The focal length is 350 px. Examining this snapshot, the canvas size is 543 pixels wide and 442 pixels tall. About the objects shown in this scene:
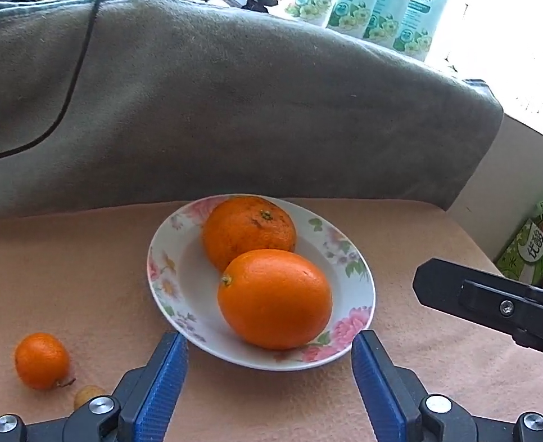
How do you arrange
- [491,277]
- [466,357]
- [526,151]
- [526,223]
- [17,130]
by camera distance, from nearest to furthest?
[491,277] → [17,130] → [466,357] → [526,151] → [526,223]

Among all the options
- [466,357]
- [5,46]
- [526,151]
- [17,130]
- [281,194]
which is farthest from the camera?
[526,151]

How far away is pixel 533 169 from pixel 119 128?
0.701m

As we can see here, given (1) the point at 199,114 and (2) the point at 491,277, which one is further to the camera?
(1) the point at 199,114

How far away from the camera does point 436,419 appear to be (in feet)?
0.212

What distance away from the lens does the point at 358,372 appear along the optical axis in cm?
10.1

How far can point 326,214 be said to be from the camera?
37.5 centimetres

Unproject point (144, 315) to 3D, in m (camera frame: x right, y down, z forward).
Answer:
(-0.092, 0.067, 0.231)

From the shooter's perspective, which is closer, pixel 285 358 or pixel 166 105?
pixel 285 358

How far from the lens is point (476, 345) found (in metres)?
0.279

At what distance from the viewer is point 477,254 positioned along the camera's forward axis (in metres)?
0.411

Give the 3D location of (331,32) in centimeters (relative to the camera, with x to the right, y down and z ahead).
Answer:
(5.5, -17.3, 27.9)

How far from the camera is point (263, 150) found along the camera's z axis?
1.028 ft

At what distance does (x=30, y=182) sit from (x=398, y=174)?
15.54 inches

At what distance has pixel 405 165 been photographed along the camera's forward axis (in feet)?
1.309

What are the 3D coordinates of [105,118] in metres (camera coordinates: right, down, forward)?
(-0.122, -0.078, 0.229)

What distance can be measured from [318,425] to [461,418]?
0.158 m

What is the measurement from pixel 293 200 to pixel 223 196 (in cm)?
8.7

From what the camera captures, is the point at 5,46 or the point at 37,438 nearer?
the point at 37,438

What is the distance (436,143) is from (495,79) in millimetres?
1401

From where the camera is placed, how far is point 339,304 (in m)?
0.266

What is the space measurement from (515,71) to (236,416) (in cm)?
188.2

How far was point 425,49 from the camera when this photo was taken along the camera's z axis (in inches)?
19.02
